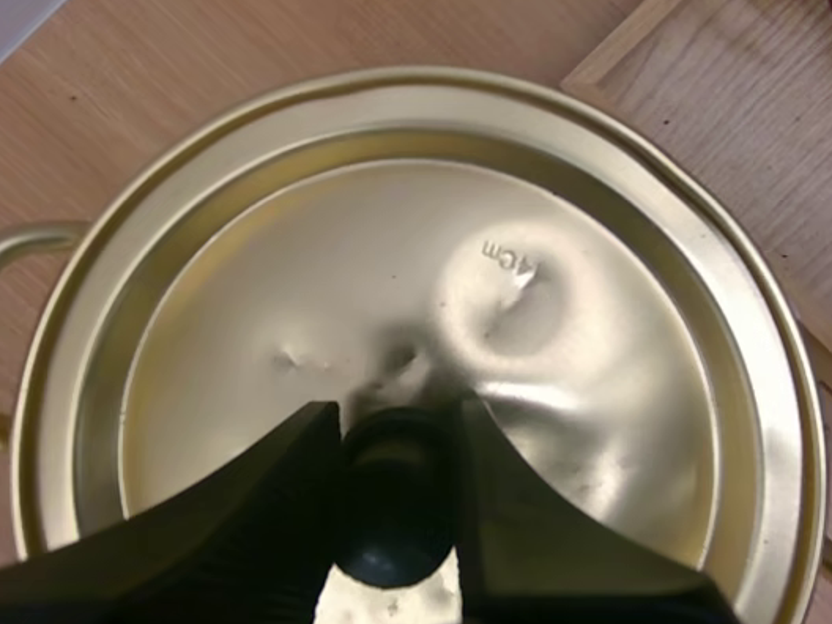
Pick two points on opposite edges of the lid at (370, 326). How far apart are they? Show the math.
Real size ≈ 16.0 cm
Edge pixels: (57, 287), (812, 382)
Size in pixels = √((812 - 57)² + (382 - 287)²) = 761 px
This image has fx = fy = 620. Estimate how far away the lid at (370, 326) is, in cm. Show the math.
Distance from the camera = focal length · real size / size in pixels = 620 · 16.0 / 761 = 13.0 cm
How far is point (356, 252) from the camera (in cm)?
13.7
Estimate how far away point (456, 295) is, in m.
0.136
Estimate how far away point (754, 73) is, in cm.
20.1
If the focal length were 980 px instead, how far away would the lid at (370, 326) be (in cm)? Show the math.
Distance from the camera = focal length · real size / size in pixels = 980 · 16.0 / 761 = 20.6 cm
